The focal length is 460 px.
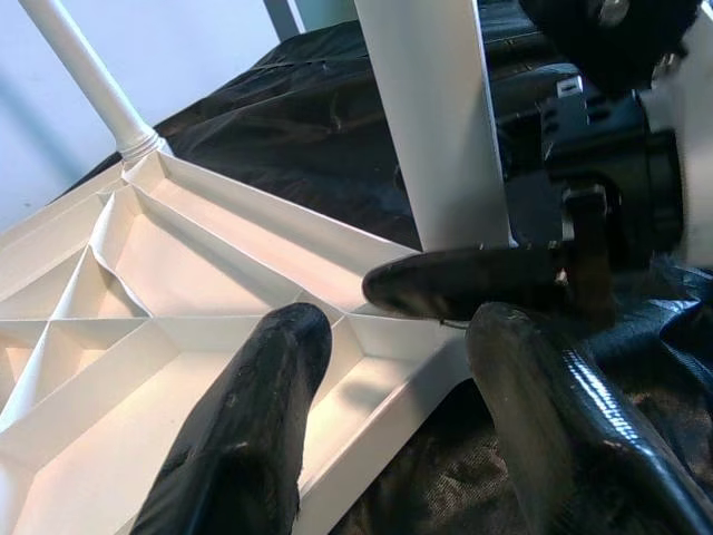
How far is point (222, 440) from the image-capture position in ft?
0.197

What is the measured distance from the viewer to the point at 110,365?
0.726 ft

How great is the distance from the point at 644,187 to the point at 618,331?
7.7 cm

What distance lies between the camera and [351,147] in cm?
38.5

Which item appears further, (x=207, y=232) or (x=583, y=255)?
(x=207, y=232)

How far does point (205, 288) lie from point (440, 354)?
6.75 inches

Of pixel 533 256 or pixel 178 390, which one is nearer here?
pixel 533 256

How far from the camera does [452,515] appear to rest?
15.3cm

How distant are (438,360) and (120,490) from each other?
5.67 inches

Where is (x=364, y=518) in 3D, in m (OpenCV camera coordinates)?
(0.001, 0.088, 0.159)

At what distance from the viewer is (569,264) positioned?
0.129m

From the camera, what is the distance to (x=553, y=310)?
0.444ft

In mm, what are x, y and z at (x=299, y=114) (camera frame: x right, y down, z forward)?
(-64, -158, 476)

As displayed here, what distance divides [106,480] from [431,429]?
5.62 inches

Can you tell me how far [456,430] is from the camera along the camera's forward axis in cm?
17.0

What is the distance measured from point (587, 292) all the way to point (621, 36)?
0.066 meters

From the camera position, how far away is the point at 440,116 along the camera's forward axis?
14.2cm

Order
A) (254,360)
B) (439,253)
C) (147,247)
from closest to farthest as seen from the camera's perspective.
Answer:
(254,360), (439,253), (147,247)

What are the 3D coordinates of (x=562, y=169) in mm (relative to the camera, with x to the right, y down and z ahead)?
(60, -29, 135)

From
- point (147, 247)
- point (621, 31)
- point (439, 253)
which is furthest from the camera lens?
point (147, 247)

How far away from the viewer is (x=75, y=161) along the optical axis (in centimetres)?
64.2

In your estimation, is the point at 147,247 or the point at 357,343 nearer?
the point at 357,343

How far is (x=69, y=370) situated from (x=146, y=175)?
0.768ft
